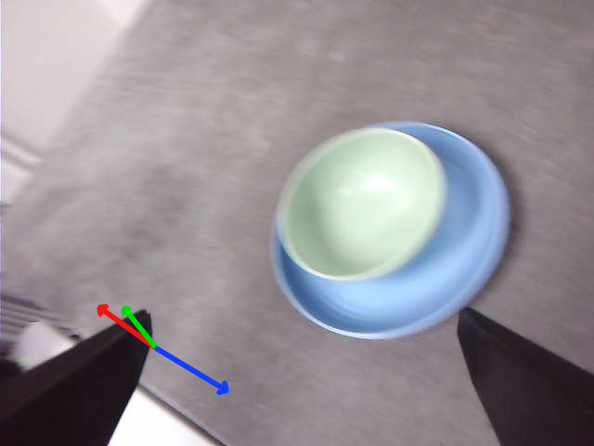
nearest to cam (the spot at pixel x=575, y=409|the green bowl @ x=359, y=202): The spot at pixel x=575, y=409.
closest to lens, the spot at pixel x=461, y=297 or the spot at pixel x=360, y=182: The spot at pixel x=461, y=297.
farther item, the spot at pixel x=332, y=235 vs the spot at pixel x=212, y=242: The spot at pixel x=212, y=242.
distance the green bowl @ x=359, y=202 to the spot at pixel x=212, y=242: 17.6 cm.
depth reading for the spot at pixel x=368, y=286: 35.9 cm.
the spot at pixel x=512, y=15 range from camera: 41.0 cm.
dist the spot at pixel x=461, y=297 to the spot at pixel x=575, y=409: 24.2 cm.
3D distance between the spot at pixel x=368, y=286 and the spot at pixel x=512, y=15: 30.1 cm.
